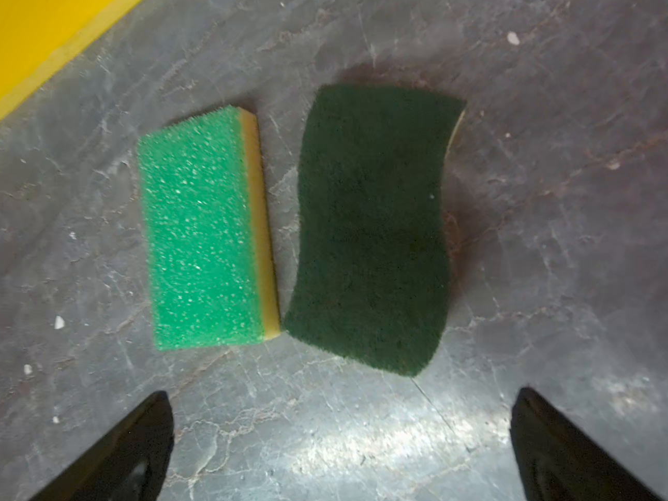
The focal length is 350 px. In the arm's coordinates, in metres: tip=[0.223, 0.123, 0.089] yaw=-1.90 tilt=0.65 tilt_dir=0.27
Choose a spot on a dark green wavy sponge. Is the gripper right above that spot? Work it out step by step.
Dark green wavy sponge: at (371, 230)
Spot straight below the gripper: (384, 351)
Gap right in the picture ≈ -0.004 m
Gap up in the picture ≈ 0.047 m
Picture right, in the arm's axes = (cos(yaw), sin(yaw)) = (cos(-1.90), sin(-1.90)) = (-0.323, -0.946)
Picture up, in the arm's axes = (-sin(yaw), cos(yaw)) = (0.946, -0.323)
Move = gap right × picture right + gap up × picture up = -0.004 × (-0.323, -0.946) + 0.047 × (0.946, -0.323) = (0.046, -0.011) m
Target = tip + move = (0.223, 0.123) + (0.046, -0.011) = (0.269, 0.112) m
Distance to move = √(0.046² + (-0.011)²) = 0.047 m
Lined up (within 0.02 m)? 0.047 ≥ 0.02, so no
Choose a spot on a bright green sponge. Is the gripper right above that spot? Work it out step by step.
Bright green sponge: at (204, 230)
Spot straight below the gripper: (384, 351)
Gap right in the picture ≈ -0.096 m
Gap up in the picture ≈ 0.048 m
Picture right, in the arm's axes = (cos(yaw), sin(yaw)) = (cos(-1.90), sin(-1.90)) = (-0.323, -0.946)
Picture up, in the arm's axes = (-sin(yaw), cos(yaw)) = (0.946, -0.323)
Move = gap right × picture right + gap up × picture up = -0.096 × (-0.323, -0.946) + 0.048 × (0.946, -0.323) = (0.076, 0.075) m
Target = tip + move = (0.223, 0.123) + (0.076, 0.075) = (0.299, 0.198) m
Distance to move = √(0.076² + 0.075²) = 0.107 m
Lined up (within 0.02 m)? 0.107 ≥ 0.02, so no
